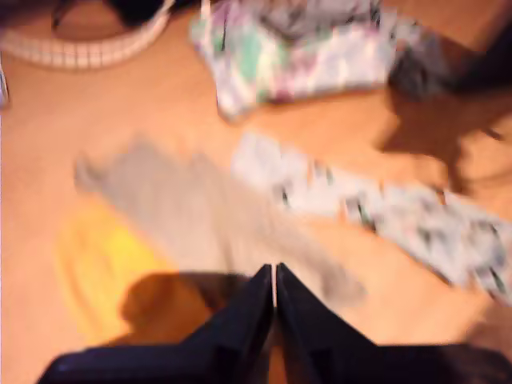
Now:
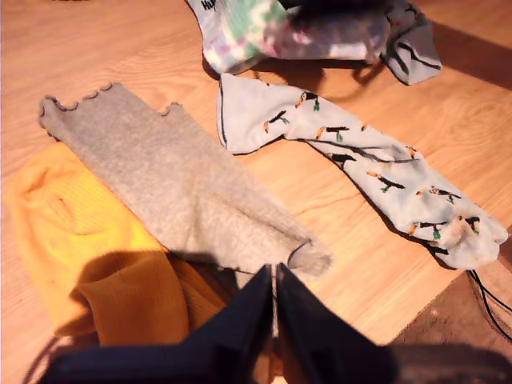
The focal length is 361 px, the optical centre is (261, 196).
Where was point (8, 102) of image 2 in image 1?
[44, 165]
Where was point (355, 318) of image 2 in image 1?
hidden
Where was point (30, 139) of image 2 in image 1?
[67, 197]
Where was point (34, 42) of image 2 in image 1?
[63, 105]
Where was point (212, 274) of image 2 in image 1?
hidden
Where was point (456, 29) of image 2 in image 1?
[464, 40]
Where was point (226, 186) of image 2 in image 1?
[252, 223]
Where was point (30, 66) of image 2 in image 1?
[62, 128]
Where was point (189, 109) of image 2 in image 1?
[210, 151]
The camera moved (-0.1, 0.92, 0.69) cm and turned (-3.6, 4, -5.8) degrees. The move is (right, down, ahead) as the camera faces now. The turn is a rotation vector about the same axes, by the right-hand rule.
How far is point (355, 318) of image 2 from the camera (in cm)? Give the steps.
Same point in image 1: hidden, so can't triangulate
Depth ≈ 26.8 cm
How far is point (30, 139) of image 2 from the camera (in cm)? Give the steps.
Same point in image 1: (67, 197)
Lens distortion: small
With the camera's turn undone = (67, 197) rotated by (3.6, -4, 5.8) degrees = (35, 152)
Shift in y = 152 - 139 = 13 px
Pixels from centre = 152 - 196 = -44 px
Depth = (focal length · move down - pixels from centre · move ahead) / shift = (361 · 0.92 - (-44) · 0.69) / 13 = (332.12 - (-30.36)) / 13 = 362.48 / 13 = 27.9 cm
